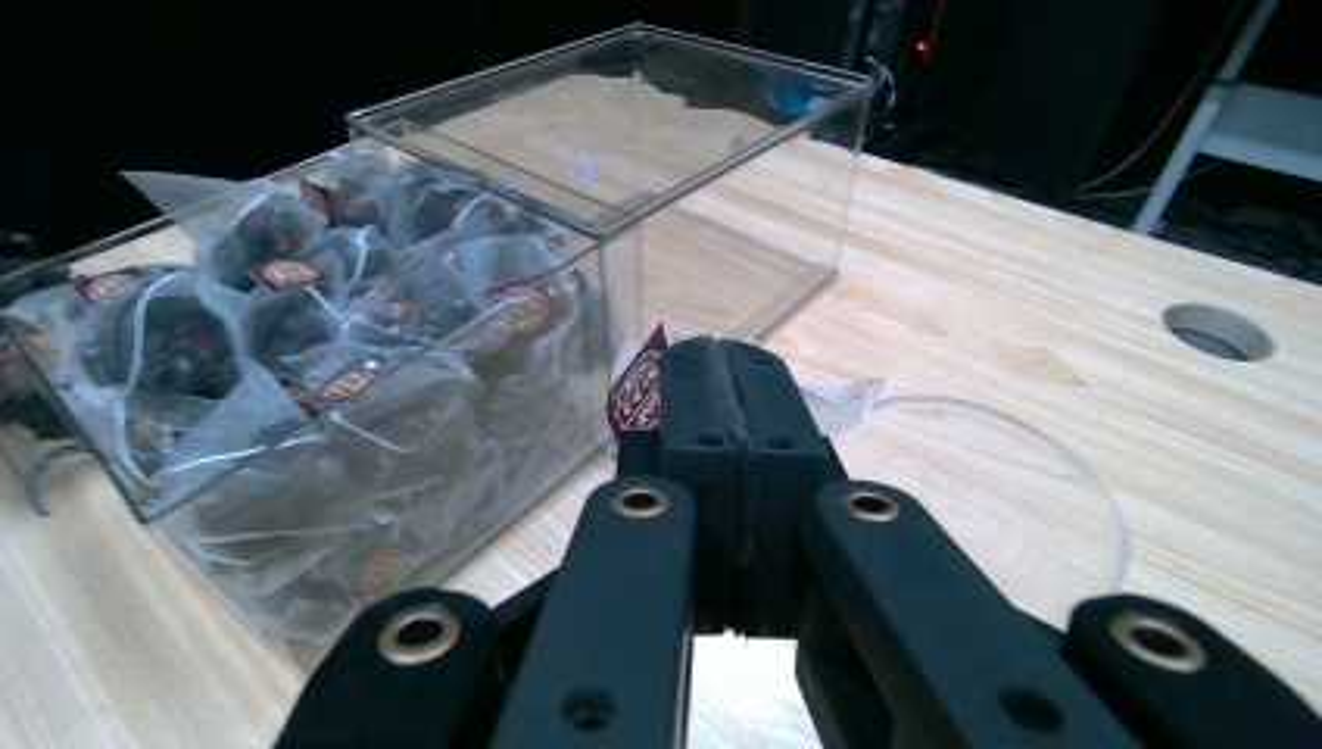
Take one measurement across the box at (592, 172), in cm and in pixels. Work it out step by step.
Real span ~ 24.5 cm
Edge pixels: (351, 116), (843, 231)
Span in pixels = sqrt((843 - 351)**2 + (231 - 116)**2) = 505 px
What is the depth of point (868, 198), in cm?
46.7
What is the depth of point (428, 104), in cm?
31.9
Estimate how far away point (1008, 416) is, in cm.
31.1
